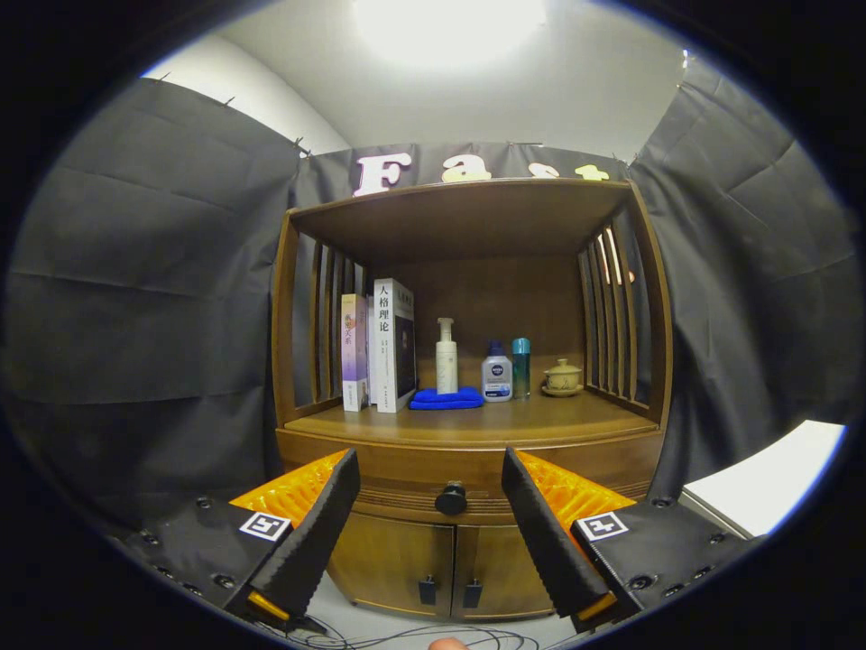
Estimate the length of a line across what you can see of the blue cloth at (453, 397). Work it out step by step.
Real span ≈ 13.2 cm
Opposite edges: (409, 401), (481, 396)
Span in pixels = √((481 − 409)² + (401 − 396)²) = 72 px
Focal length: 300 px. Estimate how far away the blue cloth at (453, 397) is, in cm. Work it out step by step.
Depth = focal length × real span / span in pixels = 300 × 13.2 / 72 = 55.0 cm
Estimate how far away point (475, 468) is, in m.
0.32
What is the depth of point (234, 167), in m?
0.80
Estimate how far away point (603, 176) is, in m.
1.20
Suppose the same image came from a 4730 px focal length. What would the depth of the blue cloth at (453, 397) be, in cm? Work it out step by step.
Depth = focal length × real span / span in pixels = 4730 × 13.2 / 72 = 867.2 cm
